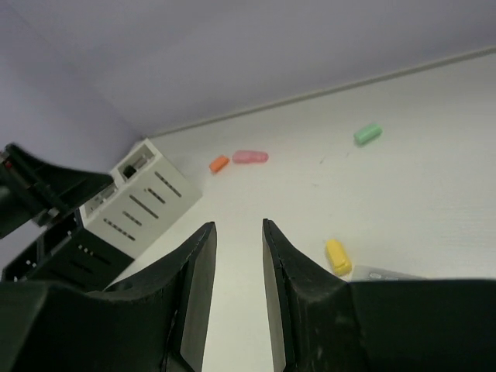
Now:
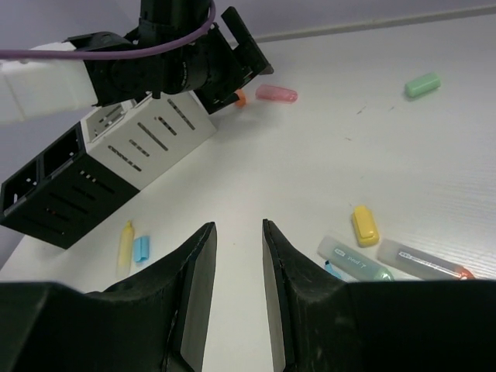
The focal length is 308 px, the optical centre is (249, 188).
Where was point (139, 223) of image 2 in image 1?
hidden
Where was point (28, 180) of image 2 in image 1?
[27, 262]
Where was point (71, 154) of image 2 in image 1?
[69, 232]
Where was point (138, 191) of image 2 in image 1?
[132, 259]
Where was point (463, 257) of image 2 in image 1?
[424, 270]
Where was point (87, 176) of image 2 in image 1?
[85, 250]
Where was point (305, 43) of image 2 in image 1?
[270, 114]
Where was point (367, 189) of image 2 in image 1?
[336, 225]
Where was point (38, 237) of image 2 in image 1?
hidden
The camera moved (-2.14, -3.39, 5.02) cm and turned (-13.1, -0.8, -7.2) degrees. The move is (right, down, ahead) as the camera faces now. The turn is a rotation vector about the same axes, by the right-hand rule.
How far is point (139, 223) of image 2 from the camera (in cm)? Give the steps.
In image 1: hidden, so can't triangulate
Depth ~ 53.7 cm
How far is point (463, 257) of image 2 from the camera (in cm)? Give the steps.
In image 1: (424, 270)
Lens distortion: small
Without the rotation = (424, 270) rotated by (13.1, 0.8, 7.2) degrees = (415, 219)
Shift in x = 415 - 463 = -48 px
Pixels from centre = 415 - 249 = 166 px
Depth = (focal length * move right - pixels from centre * move ahead) / shift = (308 * (-2.14) - 166 * 5.02) / (-48) = (-659.12 - 833.32) / (-48) = -1492.44 / (-48) = 31.1 cm
